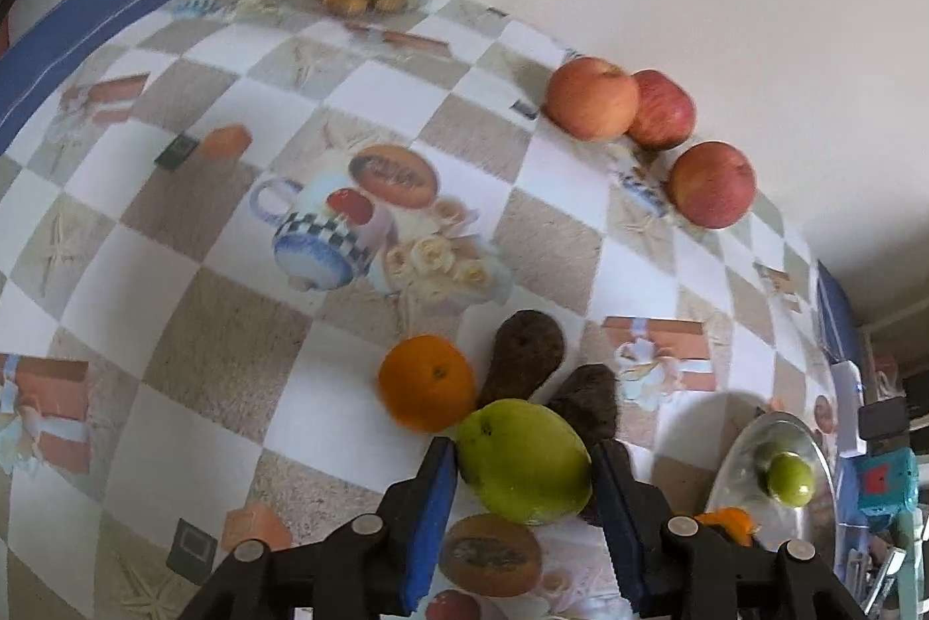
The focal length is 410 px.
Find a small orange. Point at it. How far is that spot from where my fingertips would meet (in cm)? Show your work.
Where the fingertips would meet: pixel (518, 446), depth ≈ 13.1 cm
Small orange: pixel (426, 378), depth ≈ 14.9 cm
Ahead = object depth - fingertip depth = 14.9 - 13.1 = 1.8 cm
Right of the fingertips ≈ -3.5 cm
Down from the fingertips ≈ -2.1 cm
Total distance = √(ahead² + right² + down²) = √(1.8² + (-3.5)² + (-2.1)²) = 4.5 cm
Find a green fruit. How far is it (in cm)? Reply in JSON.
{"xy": [521, 459], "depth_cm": 10.8}
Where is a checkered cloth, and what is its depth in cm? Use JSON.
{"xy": [234, 393], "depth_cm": 13.8}
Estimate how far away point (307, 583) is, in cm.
6.2
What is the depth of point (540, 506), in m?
0.110
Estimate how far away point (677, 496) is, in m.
0.224
